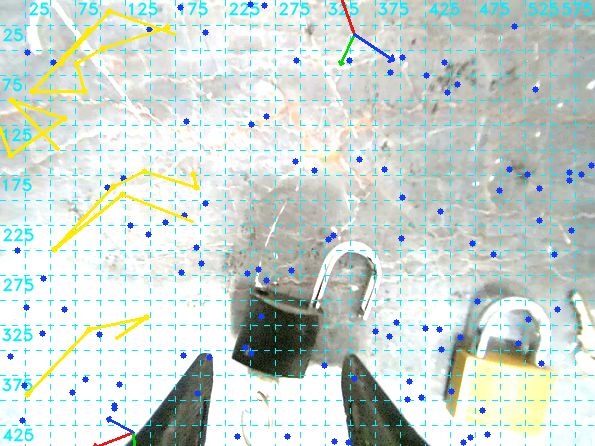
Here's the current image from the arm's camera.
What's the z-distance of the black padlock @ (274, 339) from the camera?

9.7 centimeters from the camera.

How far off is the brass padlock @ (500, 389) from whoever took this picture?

That's 10.7 centimeters.

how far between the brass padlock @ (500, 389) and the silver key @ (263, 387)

I get 9.7 centimeters.

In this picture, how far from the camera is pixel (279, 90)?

Pixel (279, 90) sits about 10.2 centimeters away.

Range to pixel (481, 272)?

It's 11.3 centimeters away.

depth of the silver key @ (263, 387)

11.0 centimeters, roughly.

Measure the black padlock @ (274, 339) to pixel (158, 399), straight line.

Looks like 6.9 centimeters.

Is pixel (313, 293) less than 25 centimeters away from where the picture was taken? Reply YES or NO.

YES.

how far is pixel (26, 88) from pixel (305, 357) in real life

Looks like 16.0 centimeters.

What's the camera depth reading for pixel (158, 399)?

Roughly 11.3 centimeters from the viewpoint.

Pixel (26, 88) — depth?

It's about 9.8 centimeters away.

